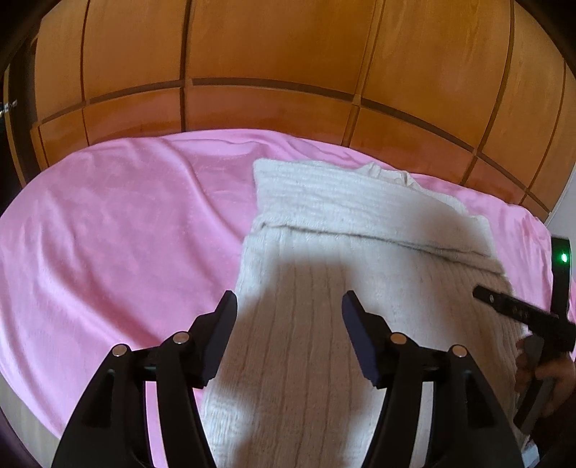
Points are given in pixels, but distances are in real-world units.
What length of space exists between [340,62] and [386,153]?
24.0cm

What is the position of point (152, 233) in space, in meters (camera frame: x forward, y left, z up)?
(0.224, 0.157, 0.010)

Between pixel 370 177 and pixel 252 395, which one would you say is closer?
pixel 252 395

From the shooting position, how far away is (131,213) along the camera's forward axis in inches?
9.30

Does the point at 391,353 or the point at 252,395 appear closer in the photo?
the point at 391,353

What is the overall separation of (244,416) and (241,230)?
18.8 centimetres

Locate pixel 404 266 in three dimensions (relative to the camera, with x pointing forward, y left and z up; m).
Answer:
(0.226, -0.132, -0.029)

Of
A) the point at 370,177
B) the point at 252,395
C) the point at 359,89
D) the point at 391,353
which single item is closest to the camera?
the point at 391,353

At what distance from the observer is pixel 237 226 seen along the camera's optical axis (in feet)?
0.817

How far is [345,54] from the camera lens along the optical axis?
312 millimetres

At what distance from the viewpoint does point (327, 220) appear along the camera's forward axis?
243 mm

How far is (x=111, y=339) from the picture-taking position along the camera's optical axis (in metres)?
0.134

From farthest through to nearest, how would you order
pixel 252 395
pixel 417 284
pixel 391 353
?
1. pixel 417 284
2. pixel 252 395
3. pixel 391 353

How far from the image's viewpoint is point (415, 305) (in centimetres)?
19.6

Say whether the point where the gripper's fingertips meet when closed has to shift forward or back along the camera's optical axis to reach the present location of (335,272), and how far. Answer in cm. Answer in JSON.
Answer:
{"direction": "forward", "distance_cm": 7.7}

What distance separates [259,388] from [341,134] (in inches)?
19.09

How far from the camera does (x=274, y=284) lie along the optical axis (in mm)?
193

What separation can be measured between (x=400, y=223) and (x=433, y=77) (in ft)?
1.258

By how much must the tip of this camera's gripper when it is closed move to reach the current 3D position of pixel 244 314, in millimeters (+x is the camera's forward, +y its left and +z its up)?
(41, 35, -25)

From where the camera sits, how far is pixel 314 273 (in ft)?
0.669

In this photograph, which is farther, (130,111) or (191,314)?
(130,111)

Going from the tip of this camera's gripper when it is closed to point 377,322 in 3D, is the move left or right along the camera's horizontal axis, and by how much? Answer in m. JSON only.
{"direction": "right", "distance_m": 0.038}

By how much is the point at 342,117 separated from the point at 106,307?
0.514 metres

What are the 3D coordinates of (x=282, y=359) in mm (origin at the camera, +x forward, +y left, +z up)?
(149, 4, -88)

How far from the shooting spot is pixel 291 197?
260 millimetres

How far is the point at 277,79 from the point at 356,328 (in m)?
0.463

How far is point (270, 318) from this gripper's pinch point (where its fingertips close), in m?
0.051
